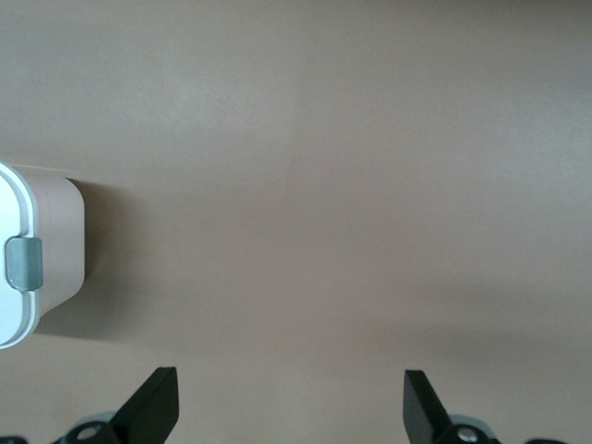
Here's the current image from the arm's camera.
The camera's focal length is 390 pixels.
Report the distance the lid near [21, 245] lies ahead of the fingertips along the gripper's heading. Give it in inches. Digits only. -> 11.2
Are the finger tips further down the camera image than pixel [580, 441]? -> no
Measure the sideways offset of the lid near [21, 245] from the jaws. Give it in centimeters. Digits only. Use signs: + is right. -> -33.3
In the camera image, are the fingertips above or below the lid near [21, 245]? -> below
